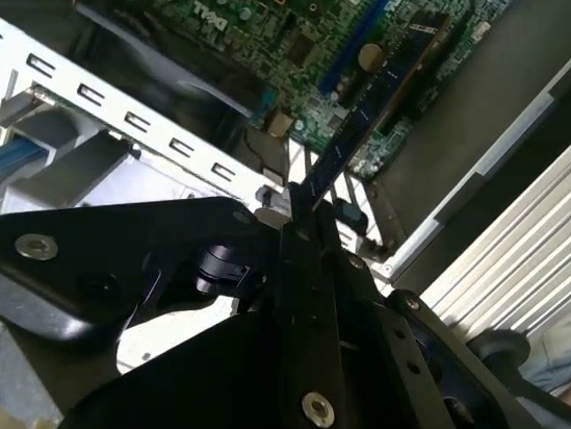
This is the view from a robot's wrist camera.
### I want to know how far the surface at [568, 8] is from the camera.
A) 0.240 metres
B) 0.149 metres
A) 0.240 metres

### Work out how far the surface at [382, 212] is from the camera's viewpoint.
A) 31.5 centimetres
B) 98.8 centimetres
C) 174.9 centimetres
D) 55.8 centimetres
A) 31.5 centimetres

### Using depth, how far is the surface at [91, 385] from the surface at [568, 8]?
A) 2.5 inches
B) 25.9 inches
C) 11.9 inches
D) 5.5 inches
C) 11.9 inches

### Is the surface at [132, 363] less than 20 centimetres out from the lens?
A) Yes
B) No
B) No

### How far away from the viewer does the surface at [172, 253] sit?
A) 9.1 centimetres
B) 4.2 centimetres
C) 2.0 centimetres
A) 9.1 centimetres

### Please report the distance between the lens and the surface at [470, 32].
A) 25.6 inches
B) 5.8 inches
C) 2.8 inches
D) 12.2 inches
D) 12.2 inches

